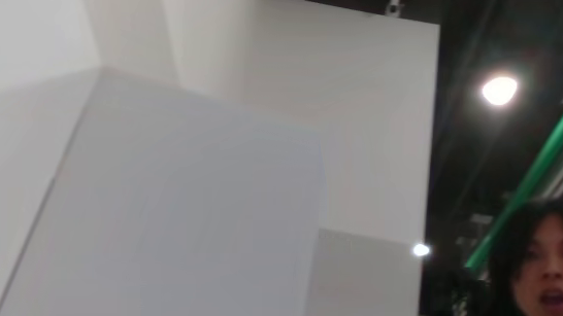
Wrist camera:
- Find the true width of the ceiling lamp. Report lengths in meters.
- 0.20 m
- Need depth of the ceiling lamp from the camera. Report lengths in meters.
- 3.98 m
